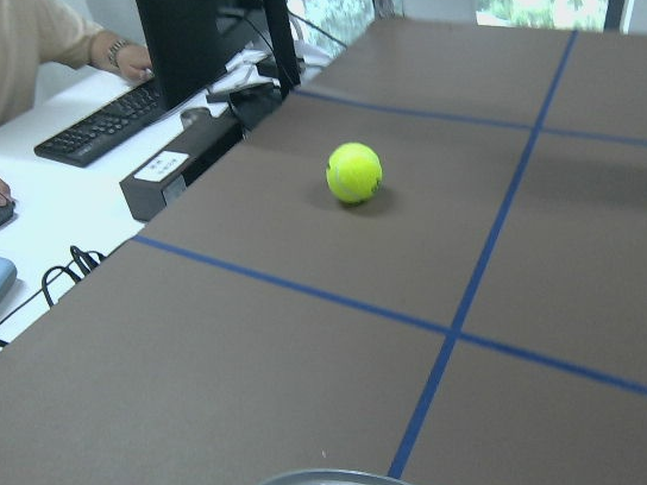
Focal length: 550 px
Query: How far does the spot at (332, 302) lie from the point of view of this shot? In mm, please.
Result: around 551 mm
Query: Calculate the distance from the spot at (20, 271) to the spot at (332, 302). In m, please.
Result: around 0.518 m
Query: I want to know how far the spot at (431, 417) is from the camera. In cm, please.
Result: around 43.9 cm
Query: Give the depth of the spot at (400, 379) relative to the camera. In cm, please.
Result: around 47.1 cm
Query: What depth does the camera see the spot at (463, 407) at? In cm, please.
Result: around 44.4 cm
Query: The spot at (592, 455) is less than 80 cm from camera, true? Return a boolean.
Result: true
